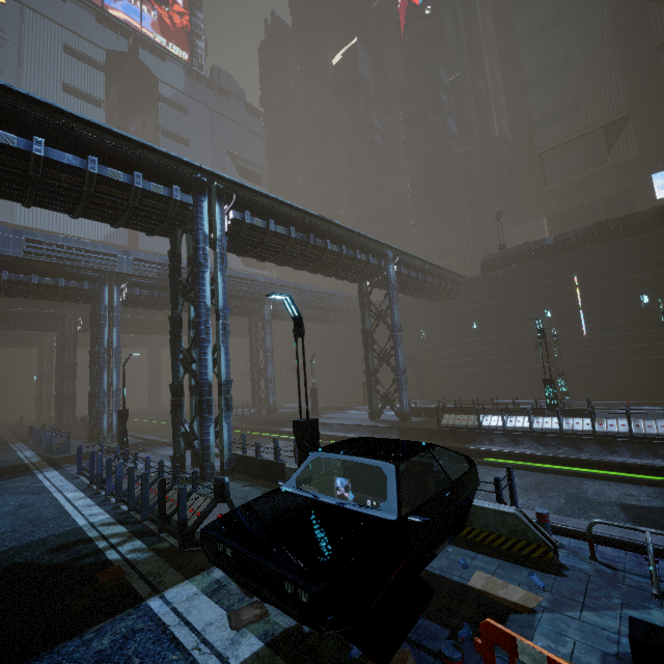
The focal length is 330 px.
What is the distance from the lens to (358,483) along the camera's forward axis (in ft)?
19.1

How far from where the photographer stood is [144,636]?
486cm

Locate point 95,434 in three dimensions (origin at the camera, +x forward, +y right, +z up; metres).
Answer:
(24.22, -17.22, -7.45)

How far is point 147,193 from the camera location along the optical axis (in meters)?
12.3

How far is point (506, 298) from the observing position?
3028 cm

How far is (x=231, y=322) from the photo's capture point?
47.5 m

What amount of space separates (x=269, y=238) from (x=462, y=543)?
14.2 m

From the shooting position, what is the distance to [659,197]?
34.5 m

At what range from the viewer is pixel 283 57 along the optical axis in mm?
78750

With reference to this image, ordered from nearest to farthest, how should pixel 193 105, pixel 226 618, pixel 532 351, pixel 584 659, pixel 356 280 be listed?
1. pixel 584 659
2. pixel 226 618
3. pixel 356 280
4. pixel 532 351
5. pixel 193 105

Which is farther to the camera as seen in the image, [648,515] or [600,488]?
[600,488]

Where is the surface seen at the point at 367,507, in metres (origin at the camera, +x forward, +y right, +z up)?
(4.10, 0.44, -2.17)

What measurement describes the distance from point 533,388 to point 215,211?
2855 cm

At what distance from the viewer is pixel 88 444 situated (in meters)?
23.2

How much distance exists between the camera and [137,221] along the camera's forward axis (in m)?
13.1

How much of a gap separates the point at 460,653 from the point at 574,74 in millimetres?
57611

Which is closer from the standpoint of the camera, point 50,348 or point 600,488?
point 600,488

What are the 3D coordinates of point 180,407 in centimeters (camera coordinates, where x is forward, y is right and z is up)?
(1426, -653, -323)

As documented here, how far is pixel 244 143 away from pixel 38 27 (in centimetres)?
3120

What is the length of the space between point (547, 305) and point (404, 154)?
1398 inches

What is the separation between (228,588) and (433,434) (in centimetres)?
1535

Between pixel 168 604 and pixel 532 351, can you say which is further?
pixel 532 351

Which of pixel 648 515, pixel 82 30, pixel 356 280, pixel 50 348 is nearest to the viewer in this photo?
pixel 648 515
